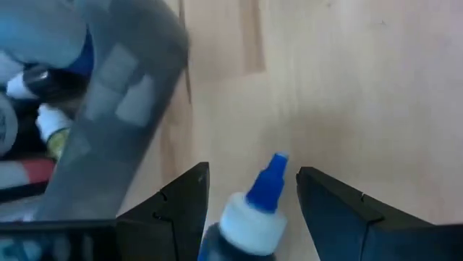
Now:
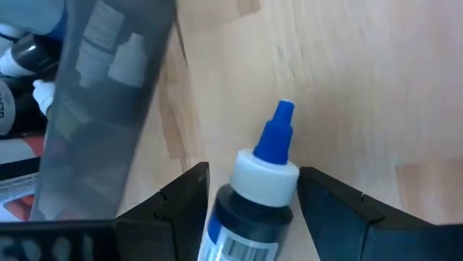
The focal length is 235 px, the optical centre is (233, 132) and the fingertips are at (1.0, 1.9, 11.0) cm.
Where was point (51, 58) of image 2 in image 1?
[60, 86]
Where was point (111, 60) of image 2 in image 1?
[120, 99]
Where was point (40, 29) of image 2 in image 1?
[58, 64]
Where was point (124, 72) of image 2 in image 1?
[131, 112]
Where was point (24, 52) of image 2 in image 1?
[36, 79]
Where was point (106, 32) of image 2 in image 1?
[120, 74]
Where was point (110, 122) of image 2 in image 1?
[110, 157]
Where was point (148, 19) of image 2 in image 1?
[160, 66]
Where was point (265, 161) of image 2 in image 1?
[255, 210]
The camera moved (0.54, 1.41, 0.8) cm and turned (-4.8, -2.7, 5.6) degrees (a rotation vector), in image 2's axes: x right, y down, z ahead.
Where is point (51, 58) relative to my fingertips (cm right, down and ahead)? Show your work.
Same point in image 1: (60, 86)
Lens distortion: small
With the camera's turn undone = (60, 86) rotated by (4.8, 2.7, -5.6) degrees = (69, 84)
Parallax in y = 84 − 58 = 26 px
Pixels from centre = 84 − 132 = -48 px
Depth = (focal length × move down − pixels from centre × move ahead) / parallax = (235 × 1.41 − (-48) × 0.8) / 26 = (331.35 − (-38.4)) / 26 = 369.75 / 26 = 14.2 cm
Right of the camera ≈ -11.1 cm
Down from the camera ≈ -4.6 cm
From the fingertips = (right, down, depth) − fingertips = (-11.1, -4.6, 14.2) − (1.0, 1.9, 11.0) = (-12.1, -6.5, 3.2) cm
Between the fingers? no
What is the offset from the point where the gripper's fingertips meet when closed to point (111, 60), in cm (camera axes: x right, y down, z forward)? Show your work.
Same point in image 1: (120, 99)
Lens distortion: small
With the camera's turn undone = (120, 99) rotated by (4.8, 2.7, -5.6) degrees = (128, 90)
Parallax in y = 90 − 60 = 30 px
Pixels from centre = 90 − 132 = -42 px
Depth = (focal length × move down − pixels from centre × move ahead) / parallax = (235 × 1.41 − (-42) × 0.8) / 30 = (331.35 − (-33.6)) / 30 = 364.95 / 30 = 12.2 cm
Right of the camera = (x − centre x) × depth / focal length = (111 − 233) × 12.2 / 235 = -6.3 cm
Down from the camera = (y − centre y) × depth / focal length = (60 − 132) × 12.2 / 235 = -3.7 cm
From the fingertips = (right, down, depth) − fingertips = (-6.3, -3.7, 12.2) − (1.0, 1.9, 11.0) = (-7.3, -5.6, 1.2) cm
Between the fingers? no
